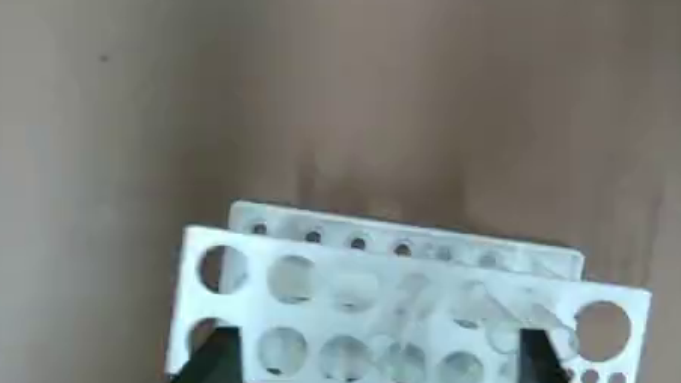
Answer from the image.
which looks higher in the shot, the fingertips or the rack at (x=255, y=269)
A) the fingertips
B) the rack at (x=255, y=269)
B) the rack at (x=255, y=269)
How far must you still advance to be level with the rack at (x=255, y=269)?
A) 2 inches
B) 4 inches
B) 4 inches
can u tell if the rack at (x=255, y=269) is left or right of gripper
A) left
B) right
A) left
